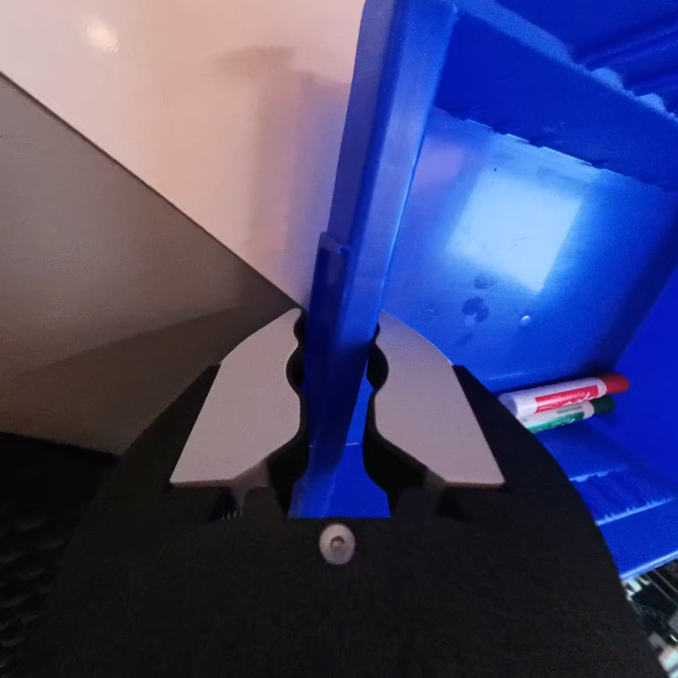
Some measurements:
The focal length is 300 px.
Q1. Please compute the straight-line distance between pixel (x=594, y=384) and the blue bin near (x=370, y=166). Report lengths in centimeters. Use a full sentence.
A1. A string stretched from pixel (x=594, y=384) to the blue bin near (x=370, y=166) would measure 27.4 centimeters.

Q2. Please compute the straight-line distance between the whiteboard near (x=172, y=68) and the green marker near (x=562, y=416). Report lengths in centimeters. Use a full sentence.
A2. A string stretched from the whiteboard near (x=172, y=68) to the green marker near (x=562, y=416) would measure 31.4 centimeters.

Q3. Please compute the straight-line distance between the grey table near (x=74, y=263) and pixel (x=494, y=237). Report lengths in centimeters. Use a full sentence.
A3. A string stretched from the grey table near (x=74, y=263) to pixel (x=494, y=237) would measure 19.5 centimeters.

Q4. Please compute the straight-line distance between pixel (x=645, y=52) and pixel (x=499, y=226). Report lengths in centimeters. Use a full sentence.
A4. A string stretched from pixel (x=645, y=52) to pixel (x=499, y=226) would measure 8.7 centimeters.

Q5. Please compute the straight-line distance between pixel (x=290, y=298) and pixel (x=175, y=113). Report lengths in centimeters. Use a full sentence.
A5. A string stretched from pixel (x=290, y=298) to pixel (x=175, y=113) would measure 7.9 centimeters.

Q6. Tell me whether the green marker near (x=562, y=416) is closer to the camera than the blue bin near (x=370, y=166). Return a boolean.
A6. False

